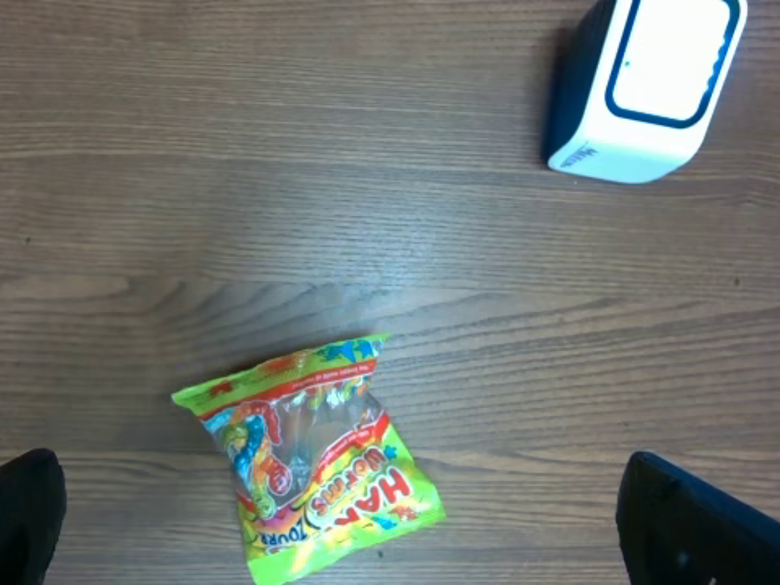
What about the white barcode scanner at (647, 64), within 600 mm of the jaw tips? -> yes
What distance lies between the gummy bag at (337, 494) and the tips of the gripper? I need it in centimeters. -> 27.9 cm
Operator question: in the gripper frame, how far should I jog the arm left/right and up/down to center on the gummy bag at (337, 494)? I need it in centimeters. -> 0.2 cm right and 20.6 cm down
